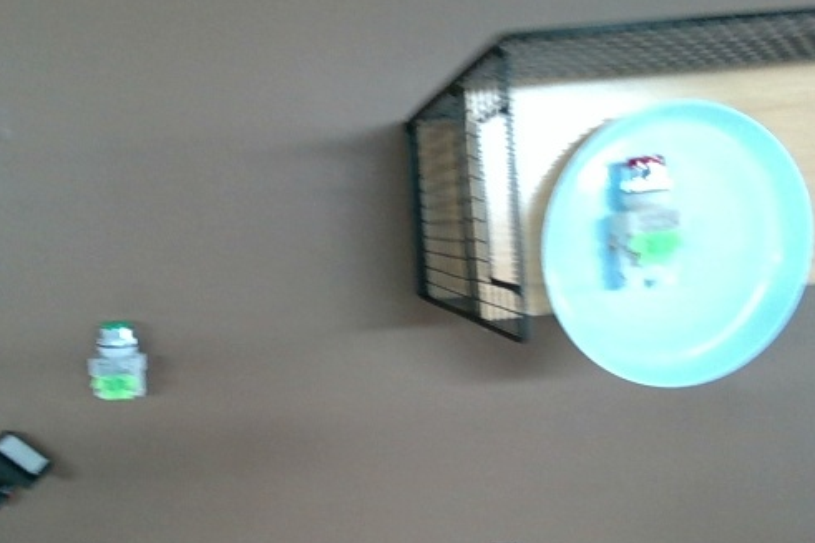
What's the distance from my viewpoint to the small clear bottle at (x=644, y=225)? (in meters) approx. 0.403 meters
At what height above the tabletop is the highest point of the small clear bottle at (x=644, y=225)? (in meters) approx. 0.187 meters
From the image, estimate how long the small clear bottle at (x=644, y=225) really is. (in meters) approx. 0.084 meters
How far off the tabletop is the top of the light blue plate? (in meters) approx. 0.172 meters
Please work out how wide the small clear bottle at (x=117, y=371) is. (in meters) approx. 0.045 meters
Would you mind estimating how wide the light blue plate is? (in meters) approx. 0.183 meters
